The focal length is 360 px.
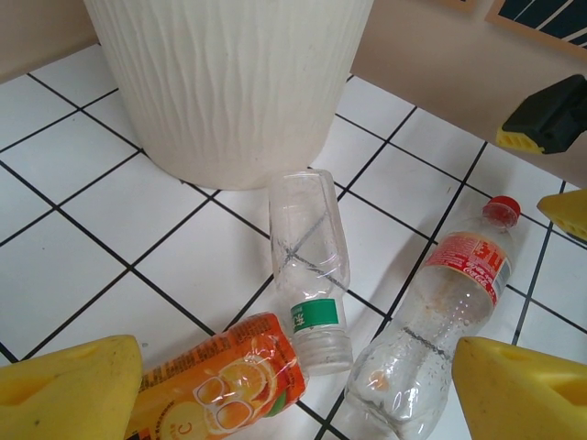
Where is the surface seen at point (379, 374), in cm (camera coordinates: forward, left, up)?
(24.7, -6.0, -10.4)

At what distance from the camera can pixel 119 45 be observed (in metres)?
0.26

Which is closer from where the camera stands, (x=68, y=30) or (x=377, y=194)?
(x=377, y=194)

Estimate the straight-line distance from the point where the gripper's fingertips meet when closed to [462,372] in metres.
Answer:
0.04

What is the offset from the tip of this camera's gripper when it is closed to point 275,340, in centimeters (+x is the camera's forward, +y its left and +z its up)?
(13.4, 1.2, -4.0)

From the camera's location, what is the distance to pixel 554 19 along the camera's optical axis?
0.40m

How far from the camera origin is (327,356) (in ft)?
0.80

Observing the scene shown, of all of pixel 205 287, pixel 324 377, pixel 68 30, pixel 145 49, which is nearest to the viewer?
pixel 145 49

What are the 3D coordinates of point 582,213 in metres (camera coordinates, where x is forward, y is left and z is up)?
(0.296, -0.240, 0.007)

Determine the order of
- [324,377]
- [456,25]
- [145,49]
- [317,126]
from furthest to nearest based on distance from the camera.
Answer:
1. [456,25]
2. [317,126]
3. [324,377]
4. [145,49]

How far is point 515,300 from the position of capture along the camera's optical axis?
0.33 m

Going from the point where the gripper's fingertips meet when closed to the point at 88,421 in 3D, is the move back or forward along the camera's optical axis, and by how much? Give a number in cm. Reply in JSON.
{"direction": "back", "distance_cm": 2.1}

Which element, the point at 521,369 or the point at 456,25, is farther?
the point at 456,25

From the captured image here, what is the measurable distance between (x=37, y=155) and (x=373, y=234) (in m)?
0.35

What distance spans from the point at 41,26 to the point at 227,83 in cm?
37.3

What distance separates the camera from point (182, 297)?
0.980 ft

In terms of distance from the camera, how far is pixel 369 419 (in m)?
0.26

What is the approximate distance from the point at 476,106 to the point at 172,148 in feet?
1.36

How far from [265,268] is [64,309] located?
0.534 ft

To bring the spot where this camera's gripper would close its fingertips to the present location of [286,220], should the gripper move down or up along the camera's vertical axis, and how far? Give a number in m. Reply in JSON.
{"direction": "up", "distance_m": 0.036}

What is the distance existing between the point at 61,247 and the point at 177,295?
0.11m

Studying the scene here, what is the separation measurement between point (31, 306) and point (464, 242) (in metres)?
0.35

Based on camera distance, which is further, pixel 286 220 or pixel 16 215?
pixel 16 215

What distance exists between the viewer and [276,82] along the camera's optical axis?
0.26m

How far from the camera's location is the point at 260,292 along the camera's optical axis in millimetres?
309

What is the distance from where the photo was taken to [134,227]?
33.2 centimetres

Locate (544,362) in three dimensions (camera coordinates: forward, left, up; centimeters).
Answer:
(7.4, -5.2, -2.9)
